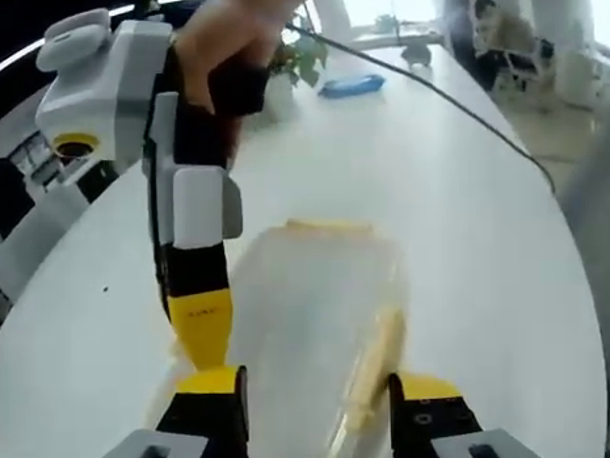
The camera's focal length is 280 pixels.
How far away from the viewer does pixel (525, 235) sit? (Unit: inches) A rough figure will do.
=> The camera is separated from pixel (525, 235) by 8 inches.
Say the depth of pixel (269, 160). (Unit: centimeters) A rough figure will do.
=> The distance between the lens and pixel (269, 160) is 50 centimeters.
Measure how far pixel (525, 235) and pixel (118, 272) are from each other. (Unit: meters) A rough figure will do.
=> The distance from pixel (525, 235) to pixel (118, 272) is 0.57 meters.
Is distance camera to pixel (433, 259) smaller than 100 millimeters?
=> no
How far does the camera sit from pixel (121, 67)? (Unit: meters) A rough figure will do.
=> Pixel (121, 67) lies at roughly 0.09 meters from the camera.
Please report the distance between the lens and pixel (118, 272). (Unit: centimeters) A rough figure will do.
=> Pixel (118, 272) appears at a camera distance of 40 centimeters.
